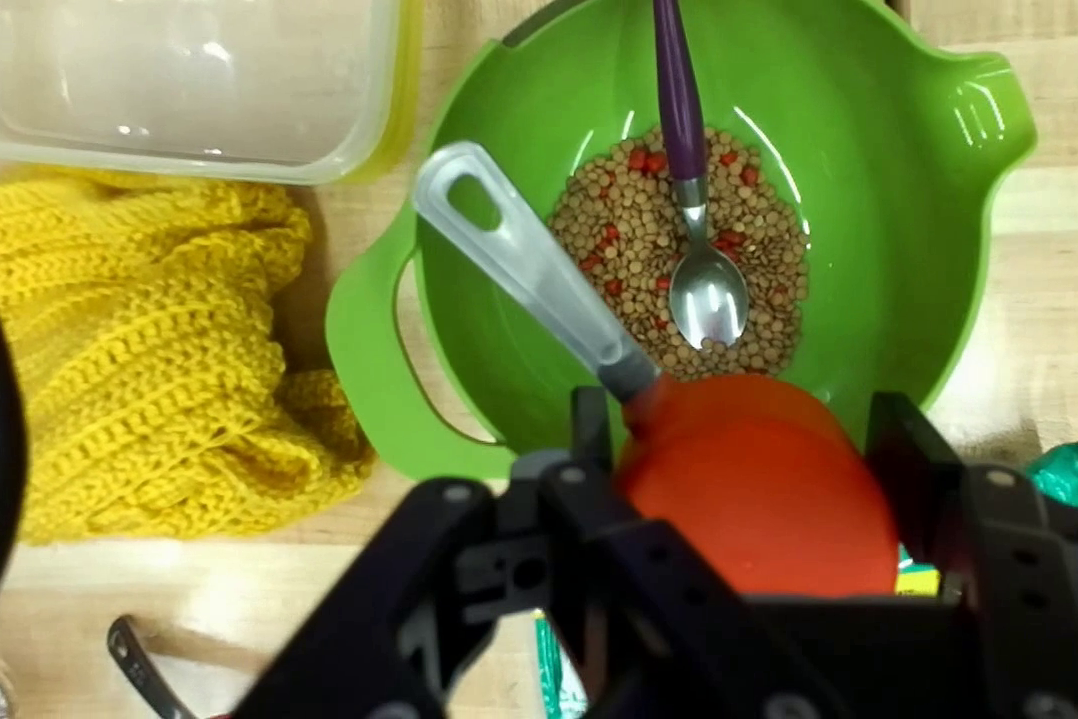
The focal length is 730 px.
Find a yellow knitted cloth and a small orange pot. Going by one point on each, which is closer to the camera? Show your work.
Yellow knitted cloth: pixel (161, 370), depth ≈ 28.0 cm
Small orange pot: pixel (760, 499), depth ≈ 13.9 cm
Comparison: 13.9 < 28.0
Closer to the camera: small orange pot
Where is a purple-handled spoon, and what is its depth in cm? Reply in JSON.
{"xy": [680, 99], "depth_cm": 25.2}
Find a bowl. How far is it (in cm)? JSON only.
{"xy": [890, 200], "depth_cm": 27.8}
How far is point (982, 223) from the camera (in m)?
0.229
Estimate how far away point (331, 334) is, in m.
0.264
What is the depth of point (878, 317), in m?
0.287
